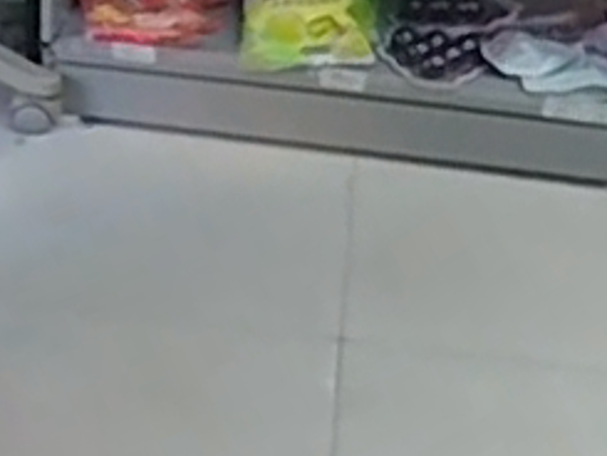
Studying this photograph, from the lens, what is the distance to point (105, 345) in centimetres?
150.1

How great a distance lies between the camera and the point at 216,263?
1614mm

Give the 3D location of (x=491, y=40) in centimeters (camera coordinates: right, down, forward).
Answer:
(24.5, -24.3, 182.0)

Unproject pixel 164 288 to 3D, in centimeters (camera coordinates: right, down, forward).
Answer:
(-15.6, 6.8, 157.5)

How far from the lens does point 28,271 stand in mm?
1511

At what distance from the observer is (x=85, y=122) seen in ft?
5.777

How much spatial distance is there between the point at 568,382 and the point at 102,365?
19.53 inches

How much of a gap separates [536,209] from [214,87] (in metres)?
0.420

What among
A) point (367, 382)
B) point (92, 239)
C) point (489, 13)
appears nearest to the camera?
point (367, 382)

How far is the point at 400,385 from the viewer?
1.456 meters

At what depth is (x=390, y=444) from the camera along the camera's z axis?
1.414 meters

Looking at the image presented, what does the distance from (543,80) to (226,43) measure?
0.401 m

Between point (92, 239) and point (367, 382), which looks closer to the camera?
point (367, 382)

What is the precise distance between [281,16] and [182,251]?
361mm

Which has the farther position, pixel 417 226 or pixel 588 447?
pixel 417 226

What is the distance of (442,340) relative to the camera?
4.948 feet

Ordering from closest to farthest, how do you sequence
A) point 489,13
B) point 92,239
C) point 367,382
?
point 367,382, point 92,239, point 489,13

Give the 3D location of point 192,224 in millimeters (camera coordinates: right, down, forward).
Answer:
(-131, -4, 1645)

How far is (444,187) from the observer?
5.576 feet

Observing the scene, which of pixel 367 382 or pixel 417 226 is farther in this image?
pixel 417 226

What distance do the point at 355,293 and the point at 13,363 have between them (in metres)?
0.373

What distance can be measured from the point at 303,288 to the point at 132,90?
339mm

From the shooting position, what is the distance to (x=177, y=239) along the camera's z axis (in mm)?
1626
